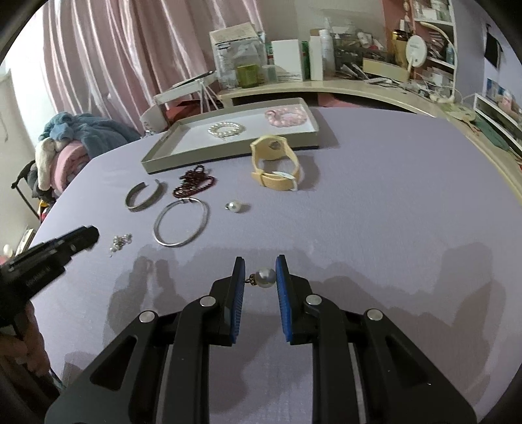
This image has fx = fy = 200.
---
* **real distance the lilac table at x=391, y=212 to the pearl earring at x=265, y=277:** 15.2cm
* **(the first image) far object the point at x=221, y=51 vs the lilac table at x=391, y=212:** the point at x=221, y=51
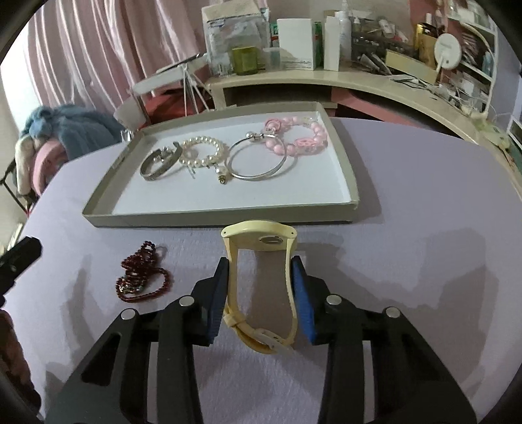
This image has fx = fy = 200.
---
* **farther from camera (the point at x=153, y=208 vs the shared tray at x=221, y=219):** the point at x=153, y=208
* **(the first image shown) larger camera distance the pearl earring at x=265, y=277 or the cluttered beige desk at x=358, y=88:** the cluttered beige desk
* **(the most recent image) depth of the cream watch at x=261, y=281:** 13.8cm
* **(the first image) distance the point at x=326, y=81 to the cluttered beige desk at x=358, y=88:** 15.0cm
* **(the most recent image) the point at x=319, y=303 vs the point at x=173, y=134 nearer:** the point at x=319, y=303
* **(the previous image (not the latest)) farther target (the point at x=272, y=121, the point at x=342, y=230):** the point at x=272, y=121
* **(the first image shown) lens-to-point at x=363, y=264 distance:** 14.9cm
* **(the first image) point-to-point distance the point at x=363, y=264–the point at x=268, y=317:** 8.9cm
